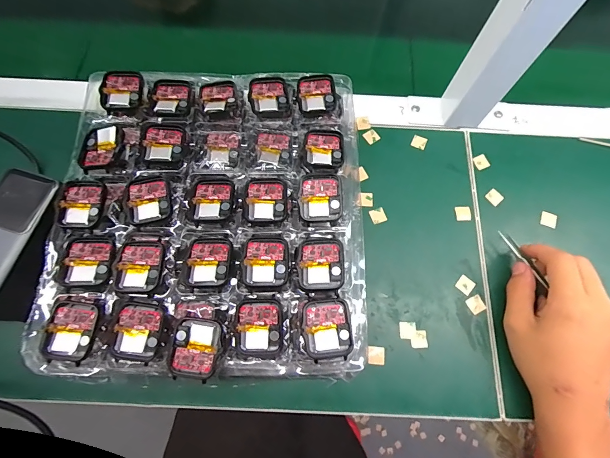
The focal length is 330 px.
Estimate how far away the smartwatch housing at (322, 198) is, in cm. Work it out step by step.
Edge pixels: (319, 175), (319, 222)
Actual size ≈ 4.1 cm
Apparent size = 222 - 175 = 47 px
Distance = focal length × actual size / apparent size = 330 × 4.1 / 47 = 28.8 cm
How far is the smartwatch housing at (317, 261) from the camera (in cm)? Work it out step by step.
Edge pixels: (320, 239), (320, 290)
Actual size ≈ 4.2 cm
Apparent size = 290 - 239 = 51 px
Distance = focal length × actual size / apparent size = 330 × 4.2 / 51 = 27.2 cm
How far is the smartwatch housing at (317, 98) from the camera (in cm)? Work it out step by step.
Edge pixels: (316, 74), (316, 116)
Actual size ≈ 4.1 cm
Apparent size = 116 - 74 = 42 px
Distance = focal length × actual size / apparent size = 330 × 4.1 / 42 = 32.2 cm
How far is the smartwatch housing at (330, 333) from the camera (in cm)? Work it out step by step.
Edge pixels: (326, 300), (326, 359)
Actual size ≈ 4.6 cm
Apparent size = 359 - 300 = 59 px
Distance = focal length × actual size / apparent size = 330 × 4.6 / 59 = 25.7 cm
